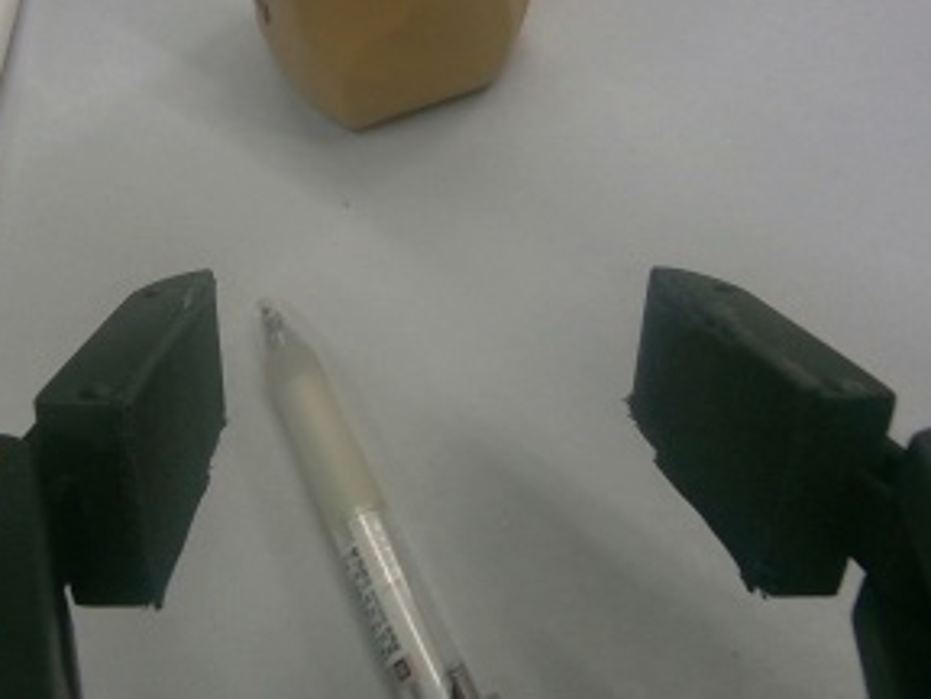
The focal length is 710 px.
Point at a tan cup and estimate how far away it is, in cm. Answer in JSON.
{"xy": [389, 8], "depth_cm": 15.8}
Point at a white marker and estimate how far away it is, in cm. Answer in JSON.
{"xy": [431, 677], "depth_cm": 11.2}
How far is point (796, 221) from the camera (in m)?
0.161
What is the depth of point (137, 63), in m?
0.216
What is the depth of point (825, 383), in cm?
7.1
